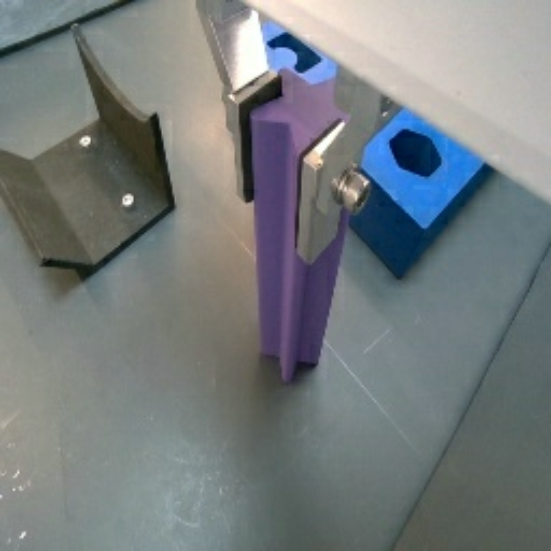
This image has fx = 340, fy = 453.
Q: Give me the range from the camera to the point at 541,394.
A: 207mm
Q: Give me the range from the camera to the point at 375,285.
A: 276mm
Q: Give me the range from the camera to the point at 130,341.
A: 244mm
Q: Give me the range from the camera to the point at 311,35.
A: 86mm
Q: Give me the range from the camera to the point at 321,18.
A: 82mm
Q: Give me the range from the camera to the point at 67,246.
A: 255mm
